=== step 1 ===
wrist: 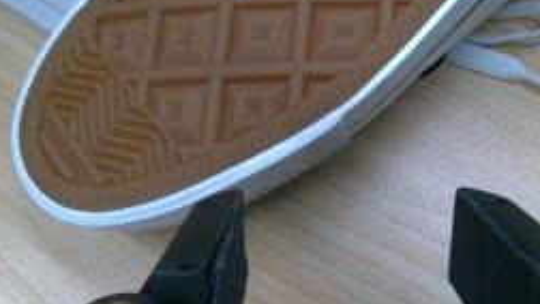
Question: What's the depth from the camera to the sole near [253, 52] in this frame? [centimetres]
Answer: 14.1 cm

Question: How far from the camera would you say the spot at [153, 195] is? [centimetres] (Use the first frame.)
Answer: 13.8 cm

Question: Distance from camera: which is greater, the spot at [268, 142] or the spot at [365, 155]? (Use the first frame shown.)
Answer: the spot at [365, 155]

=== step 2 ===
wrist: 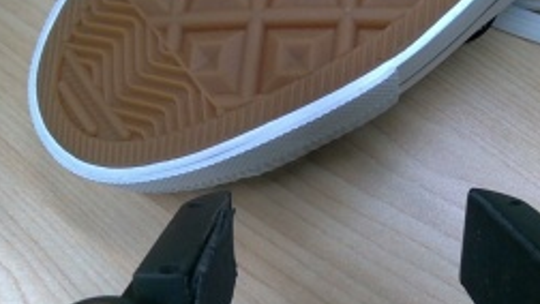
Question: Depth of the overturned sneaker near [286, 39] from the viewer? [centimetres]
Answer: 12.5 cm

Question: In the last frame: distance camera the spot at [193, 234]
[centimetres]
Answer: 8.3 cm

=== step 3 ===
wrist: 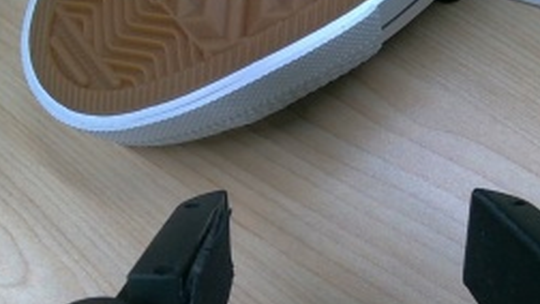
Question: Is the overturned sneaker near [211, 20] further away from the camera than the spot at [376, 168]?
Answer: no

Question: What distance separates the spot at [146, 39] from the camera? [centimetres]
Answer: 13.7 cm

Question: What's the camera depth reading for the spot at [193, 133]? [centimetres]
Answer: 14.3 cm

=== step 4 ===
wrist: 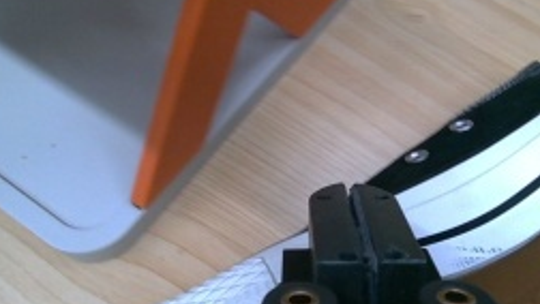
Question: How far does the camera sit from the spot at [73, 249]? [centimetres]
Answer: 18.2 cm

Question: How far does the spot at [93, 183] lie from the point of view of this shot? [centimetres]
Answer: 19.6 cm

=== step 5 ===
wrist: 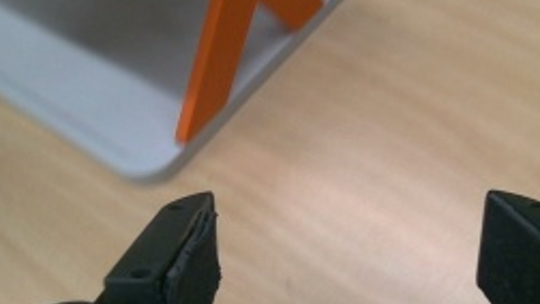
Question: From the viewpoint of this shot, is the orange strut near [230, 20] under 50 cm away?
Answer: yes

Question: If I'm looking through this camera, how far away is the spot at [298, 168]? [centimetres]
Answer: 26.3 cm

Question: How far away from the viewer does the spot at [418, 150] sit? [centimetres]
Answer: 26.7 cm

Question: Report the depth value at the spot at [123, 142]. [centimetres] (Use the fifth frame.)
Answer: 26.6 cm

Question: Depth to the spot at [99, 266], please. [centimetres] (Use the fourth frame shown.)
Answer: 19.0 cm

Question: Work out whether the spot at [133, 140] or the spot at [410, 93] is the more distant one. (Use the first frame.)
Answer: the spot at [410, 93]

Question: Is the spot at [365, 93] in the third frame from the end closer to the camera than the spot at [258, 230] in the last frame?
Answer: yes

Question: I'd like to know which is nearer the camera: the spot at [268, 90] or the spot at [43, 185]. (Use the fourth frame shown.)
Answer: the spot at [43, 185]

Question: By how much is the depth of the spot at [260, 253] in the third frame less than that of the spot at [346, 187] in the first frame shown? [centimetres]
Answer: 2.6 cm

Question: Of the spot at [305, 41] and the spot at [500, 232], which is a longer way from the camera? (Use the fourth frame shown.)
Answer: the spot at [305, 41]

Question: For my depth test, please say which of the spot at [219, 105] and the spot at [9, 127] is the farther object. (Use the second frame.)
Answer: the spot at [9, 127]

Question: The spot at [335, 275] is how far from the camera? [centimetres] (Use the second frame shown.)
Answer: 15.0 cm

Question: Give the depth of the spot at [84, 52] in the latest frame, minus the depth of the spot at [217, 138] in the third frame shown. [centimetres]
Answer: 13.9 cm

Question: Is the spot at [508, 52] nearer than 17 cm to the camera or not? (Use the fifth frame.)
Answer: no

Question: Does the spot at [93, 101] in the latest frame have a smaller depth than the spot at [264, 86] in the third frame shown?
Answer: no

